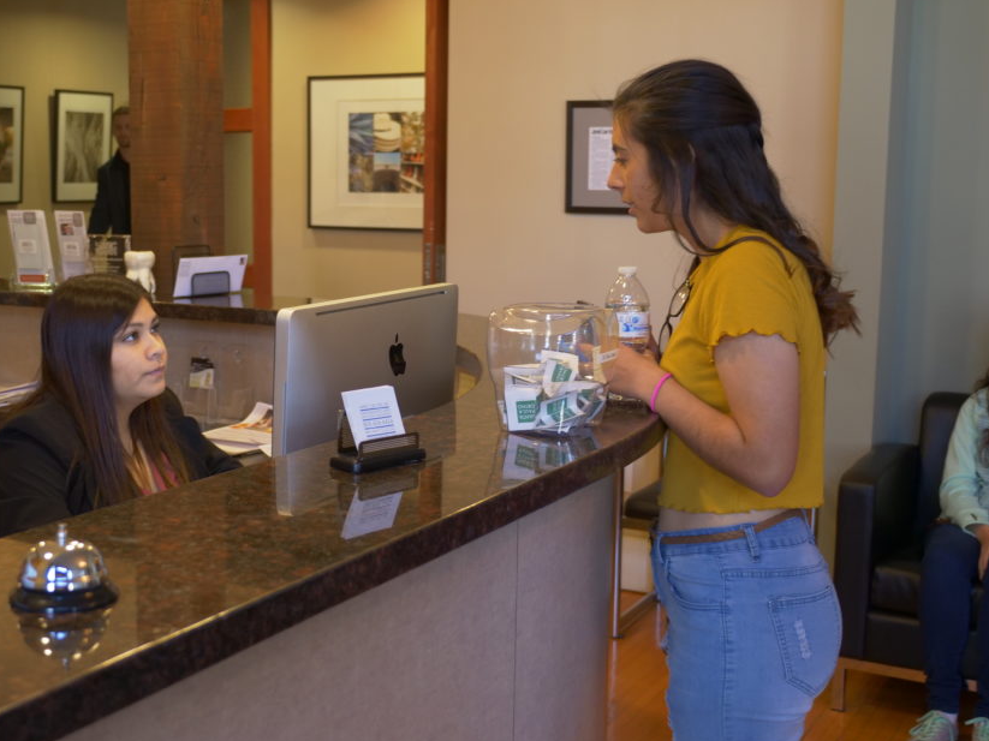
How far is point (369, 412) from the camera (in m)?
1.779
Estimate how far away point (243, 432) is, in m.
3.590
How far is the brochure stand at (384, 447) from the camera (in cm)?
175.4
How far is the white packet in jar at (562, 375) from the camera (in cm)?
195.1
